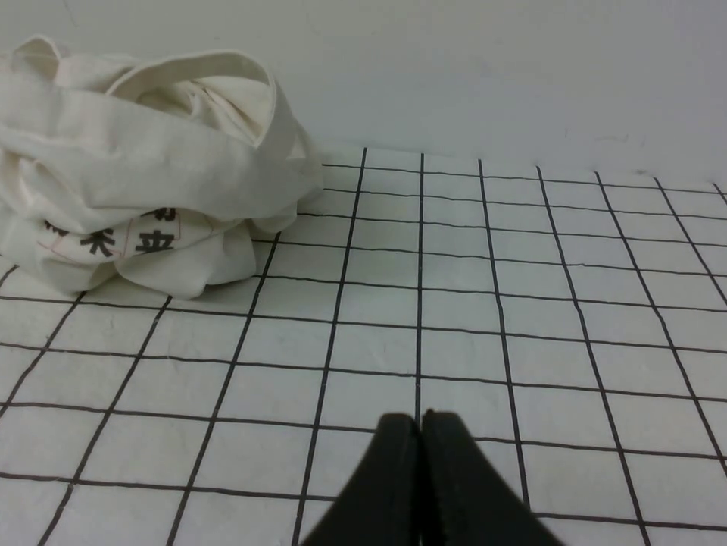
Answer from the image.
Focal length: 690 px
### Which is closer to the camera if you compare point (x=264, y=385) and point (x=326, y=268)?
That's point (x=264, y=385).

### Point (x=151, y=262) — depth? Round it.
The camera is 39 cm from point (x=151, y=262).

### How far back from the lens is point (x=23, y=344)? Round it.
37 cm.

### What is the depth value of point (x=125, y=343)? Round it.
38 cm or so.

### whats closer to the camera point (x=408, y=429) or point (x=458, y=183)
That would be point (x=408, y=429).

